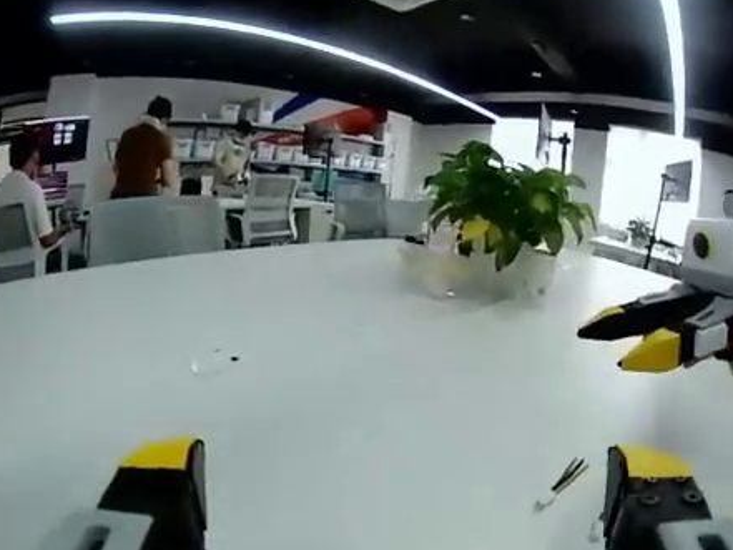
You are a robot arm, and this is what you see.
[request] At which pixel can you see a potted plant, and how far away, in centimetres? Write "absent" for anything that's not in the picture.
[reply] (501,213), 64.3 cm
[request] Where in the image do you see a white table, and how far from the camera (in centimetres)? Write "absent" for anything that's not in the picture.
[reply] (300,373), 38.1 cm
